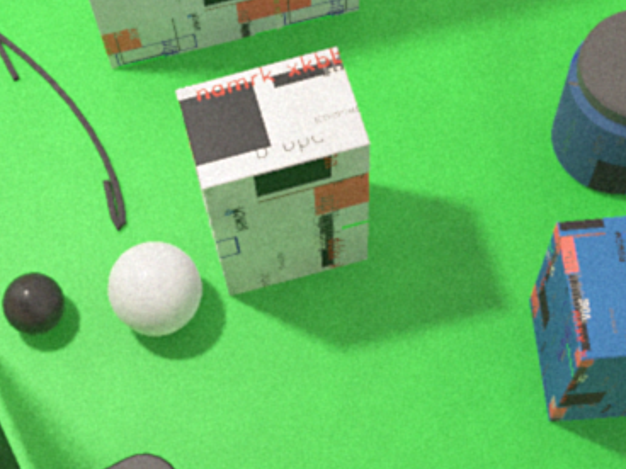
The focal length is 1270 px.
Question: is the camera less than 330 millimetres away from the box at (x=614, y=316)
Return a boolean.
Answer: False

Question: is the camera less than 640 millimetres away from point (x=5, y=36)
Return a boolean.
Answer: False

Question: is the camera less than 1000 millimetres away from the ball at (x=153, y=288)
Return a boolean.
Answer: True

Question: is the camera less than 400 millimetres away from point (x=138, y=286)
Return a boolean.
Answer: False

